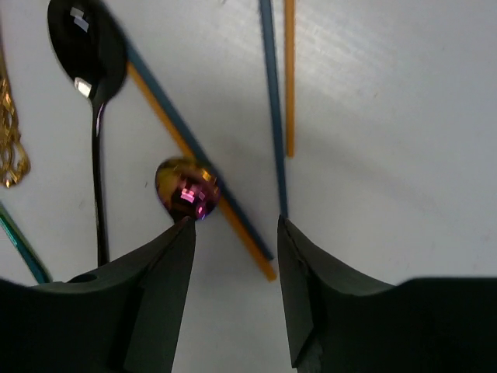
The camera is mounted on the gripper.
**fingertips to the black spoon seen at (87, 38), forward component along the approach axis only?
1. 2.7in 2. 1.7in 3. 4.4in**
1

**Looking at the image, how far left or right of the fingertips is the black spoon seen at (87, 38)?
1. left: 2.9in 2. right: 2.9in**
1

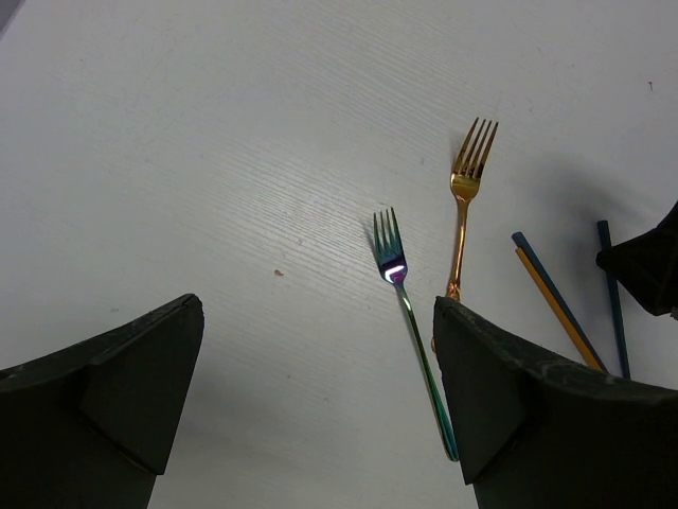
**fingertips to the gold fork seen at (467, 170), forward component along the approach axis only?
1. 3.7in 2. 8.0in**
2

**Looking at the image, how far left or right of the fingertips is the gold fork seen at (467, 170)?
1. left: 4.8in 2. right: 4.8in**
2

